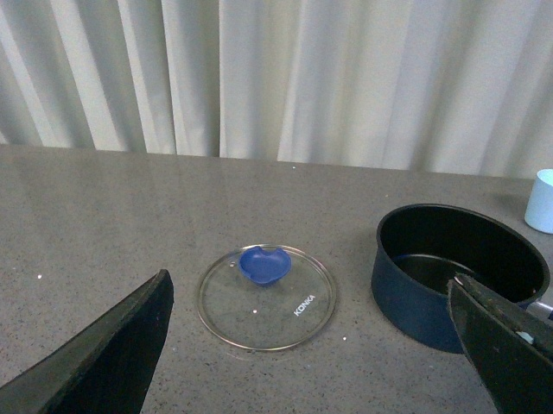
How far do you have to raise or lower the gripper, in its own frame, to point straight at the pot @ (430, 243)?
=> Move 7.8 inches down.
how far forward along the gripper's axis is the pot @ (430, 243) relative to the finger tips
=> 11.9 inches or so.
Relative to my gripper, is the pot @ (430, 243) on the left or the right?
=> Should be right.
